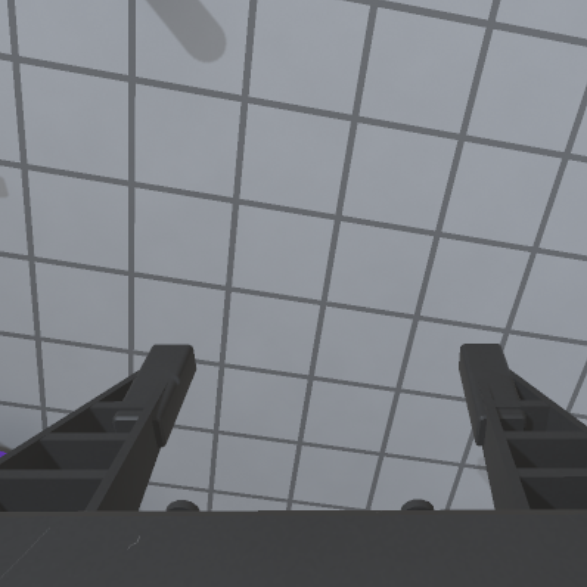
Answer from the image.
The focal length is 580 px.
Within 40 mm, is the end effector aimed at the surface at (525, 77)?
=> No.
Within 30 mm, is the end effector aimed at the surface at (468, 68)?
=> No.
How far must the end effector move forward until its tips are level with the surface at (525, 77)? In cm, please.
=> 12.6 cm along the approach axis.
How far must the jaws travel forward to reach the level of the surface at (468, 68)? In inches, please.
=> Around 5.0 in forward.
